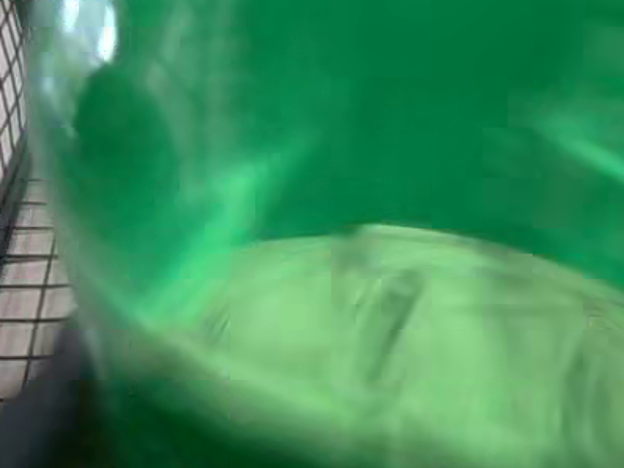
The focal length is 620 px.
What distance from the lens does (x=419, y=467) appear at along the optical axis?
0.211ft

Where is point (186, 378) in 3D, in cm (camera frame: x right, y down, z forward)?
(-1.5, 1.7, 7.3)

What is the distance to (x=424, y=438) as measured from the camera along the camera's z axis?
0.111 m

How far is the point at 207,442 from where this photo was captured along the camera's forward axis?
6.3cm

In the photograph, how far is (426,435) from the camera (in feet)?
0.376

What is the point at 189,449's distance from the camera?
0.210 feet

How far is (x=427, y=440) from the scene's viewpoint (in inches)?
4.29

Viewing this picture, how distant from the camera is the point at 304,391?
0.122 m

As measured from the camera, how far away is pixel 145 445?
68 mm

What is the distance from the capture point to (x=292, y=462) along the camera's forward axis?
6.0 cm
